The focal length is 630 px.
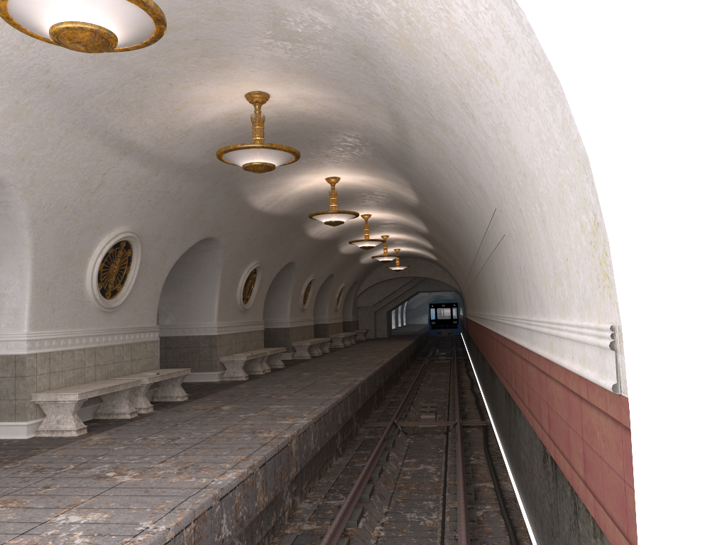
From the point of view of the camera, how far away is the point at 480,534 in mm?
6540

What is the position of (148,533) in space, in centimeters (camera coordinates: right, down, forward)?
(-133, 161, 389)

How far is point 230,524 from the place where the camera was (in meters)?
5.01

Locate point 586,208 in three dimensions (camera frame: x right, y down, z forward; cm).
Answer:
(91, -26, 258)

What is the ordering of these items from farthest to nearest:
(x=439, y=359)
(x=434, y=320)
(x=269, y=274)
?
(x=434, y=320) → (x=439, y=359) → (x=269, y=274)

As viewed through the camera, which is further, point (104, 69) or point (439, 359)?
point (439, 359)

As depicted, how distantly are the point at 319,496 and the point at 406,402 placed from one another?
762 centimetres

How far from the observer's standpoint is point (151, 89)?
6870 millimetres

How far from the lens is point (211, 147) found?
9030 millimetres

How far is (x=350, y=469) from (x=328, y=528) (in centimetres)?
260

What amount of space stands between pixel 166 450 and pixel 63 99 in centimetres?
365

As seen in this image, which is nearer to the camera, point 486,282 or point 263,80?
point 263,80

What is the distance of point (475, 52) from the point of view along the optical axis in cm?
343

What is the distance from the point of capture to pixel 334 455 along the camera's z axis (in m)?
10.1

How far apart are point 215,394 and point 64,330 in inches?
132

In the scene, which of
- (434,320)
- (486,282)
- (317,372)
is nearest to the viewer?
(486,282)

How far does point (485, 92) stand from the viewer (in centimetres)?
373

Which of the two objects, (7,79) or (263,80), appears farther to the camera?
(263,80)

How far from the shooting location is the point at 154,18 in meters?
4.01

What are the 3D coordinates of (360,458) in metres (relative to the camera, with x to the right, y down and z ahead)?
(-0.05, 3.01, 10.21)

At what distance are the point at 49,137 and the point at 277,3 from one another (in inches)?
119

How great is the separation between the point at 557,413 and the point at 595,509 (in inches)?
40.5

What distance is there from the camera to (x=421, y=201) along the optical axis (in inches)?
484
